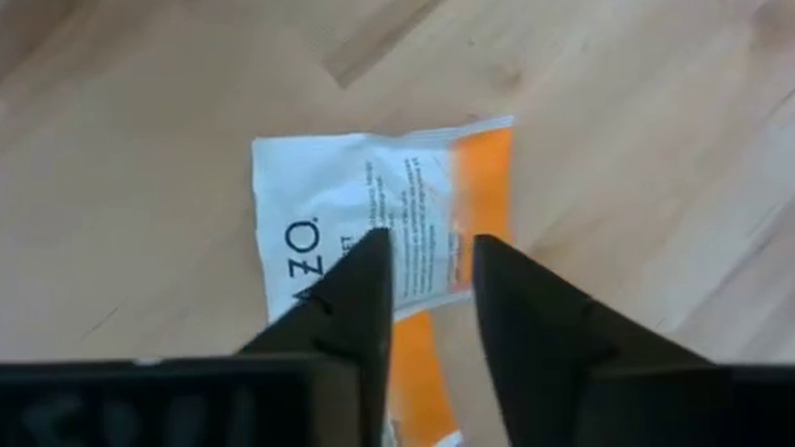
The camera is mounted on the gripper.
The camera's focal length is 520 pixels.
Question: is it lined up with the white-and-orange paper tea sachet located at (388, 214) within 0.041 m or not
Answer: yes

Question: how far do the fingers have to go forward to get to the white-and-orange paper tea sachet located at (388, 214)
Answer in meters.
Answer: 0.050 m

